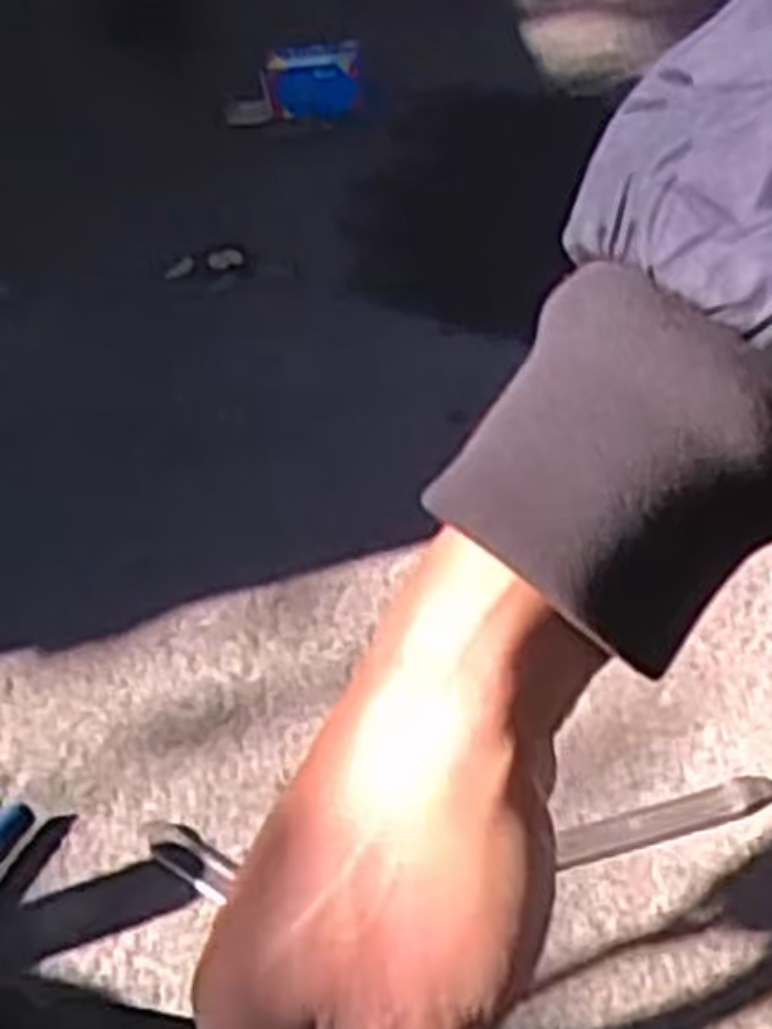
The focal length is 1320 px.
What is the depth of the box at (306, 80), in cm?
148.4
